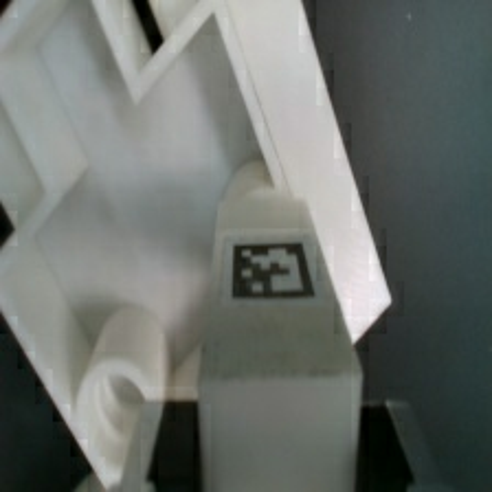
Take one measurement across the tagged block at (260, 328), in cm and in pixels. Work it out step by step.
Real size ≈ 2.9 cm
Opposite edges: (209, 328), (345, 328)
Size in the image = 345 - 209 = 136 px
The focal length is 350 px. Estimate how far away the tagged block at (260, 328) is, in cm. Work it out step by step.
Depth = focal length * real size / size in the image = 350 * 2.9 / 136 = 7.5 cm
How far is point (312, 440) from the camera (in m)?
0.069
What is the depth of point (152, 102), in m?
0.142
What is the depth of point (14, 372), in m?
0.163
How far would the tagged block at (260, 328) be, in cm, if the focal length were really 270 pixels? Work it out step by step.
Depth = focal length * real size / size in the image = 270 * 2.9 / 136 = 5.8 cm
